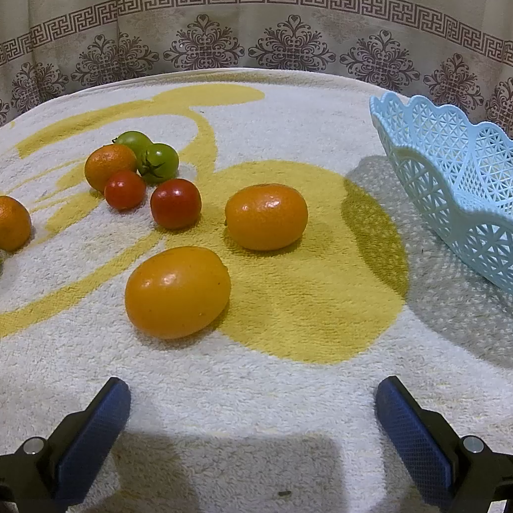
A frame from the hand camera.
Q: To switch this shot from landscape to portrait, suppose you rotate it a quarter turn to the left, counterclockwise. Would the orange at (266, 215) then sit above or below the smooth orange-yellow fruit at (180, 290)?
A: above
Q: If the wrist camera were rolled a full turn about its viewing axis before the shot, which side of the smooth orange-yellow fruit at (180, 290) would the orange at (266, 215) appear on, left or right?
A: right
